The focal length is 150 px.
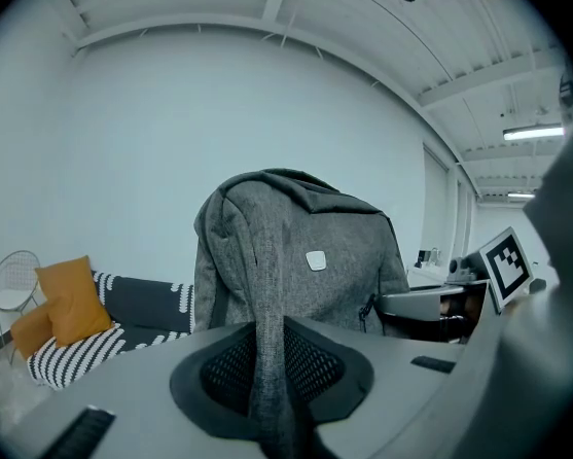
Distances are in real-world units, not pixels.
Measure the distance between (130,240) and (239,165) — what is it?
846 millimetres

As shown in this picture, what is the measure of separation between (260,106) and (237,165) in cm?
47.9

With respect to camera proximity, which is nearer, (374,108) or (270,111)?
(270,111)

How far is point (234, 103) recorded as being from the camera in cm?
85.7

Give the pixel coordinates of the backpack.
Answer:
[302, 249]

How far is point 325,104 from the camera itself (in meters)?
1.085

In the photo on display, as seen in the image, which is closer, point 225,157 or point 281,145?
point 225,157

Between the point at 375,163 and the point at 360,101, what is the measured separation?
2.104ft

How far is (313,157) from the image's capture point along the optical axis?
3.515 feet

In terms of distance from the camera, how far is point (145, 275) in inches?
28.94

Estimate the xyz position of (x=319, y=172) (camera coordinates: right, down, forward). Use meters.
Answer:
(0.242, -0.415, 1.094)

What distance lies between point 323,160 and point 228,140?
26.64 inches

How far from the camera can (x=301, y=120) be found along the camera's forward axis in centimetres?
102.5

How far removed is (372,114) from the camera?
1267 mm

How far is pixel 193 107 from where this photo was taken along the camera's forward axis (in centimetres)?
76.9

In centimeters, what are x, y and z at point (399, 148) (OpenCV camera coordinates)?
(124.3, -88.1, 141.6)

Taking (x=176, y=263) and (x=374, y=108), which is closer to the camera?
(x=176, y=263)

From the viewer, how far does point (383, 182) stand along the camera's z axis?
133.0 centimetres
